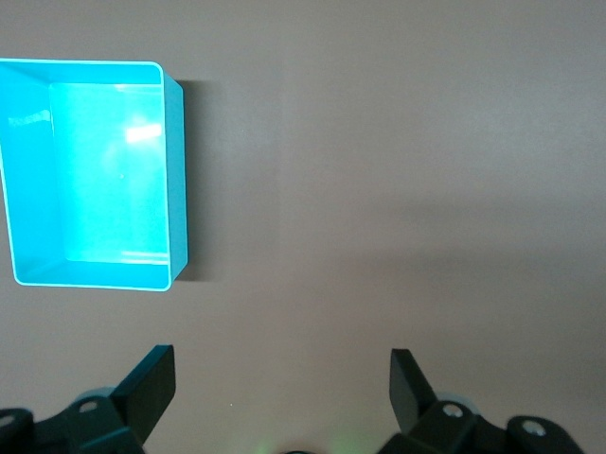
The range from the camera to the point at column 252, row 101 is 58.7 cm.
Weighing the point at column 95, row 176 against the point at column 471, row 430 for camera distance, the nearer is the point at column 471, row 430.
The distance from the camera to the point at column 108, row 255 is 64.2 cm.
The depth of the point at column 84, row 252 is 64.2 cm.
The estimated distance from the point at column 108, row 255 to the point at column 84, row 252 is 4.3 cm.
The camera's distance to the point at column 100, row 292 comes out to 65.4 cm.
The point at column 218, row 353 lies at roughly 66.8 cm from the camera.
